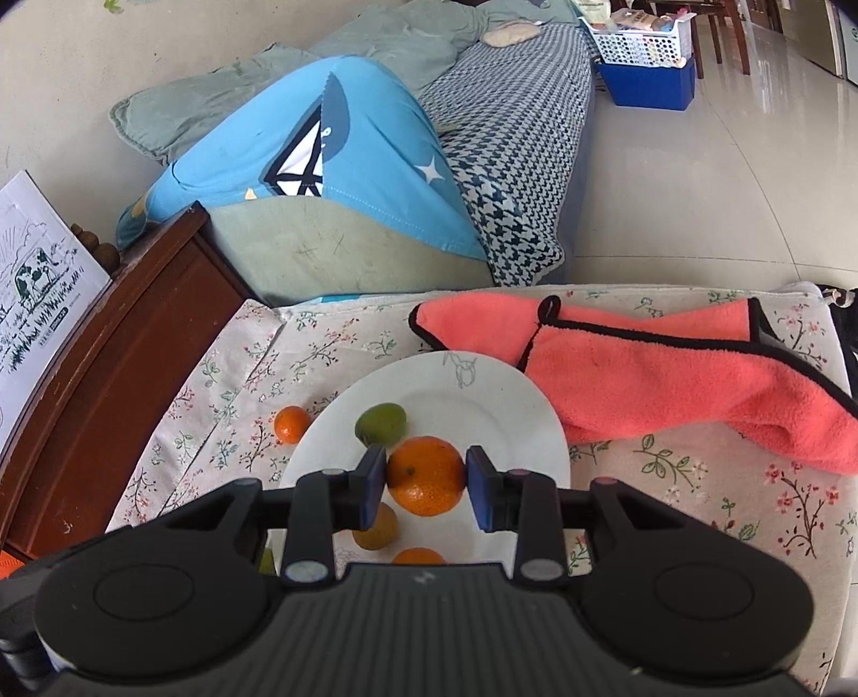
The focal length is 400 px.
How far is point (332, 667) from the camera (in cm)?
3.7
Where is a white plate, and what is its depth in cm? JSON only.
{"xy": [460, 398], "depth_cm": 26.0}
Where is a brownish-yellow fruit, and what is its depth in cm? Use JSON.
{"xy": [379, 538], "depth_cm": 21.6}
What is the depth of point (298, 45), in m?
0.895
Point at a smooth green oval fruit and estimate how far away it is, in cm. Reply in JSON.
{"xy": [379, 424], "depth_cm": 26.1}
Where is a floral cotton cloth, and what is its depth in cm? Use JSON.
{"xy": [302, 354], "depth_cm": 40.4}
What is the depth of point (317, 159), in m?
0.300
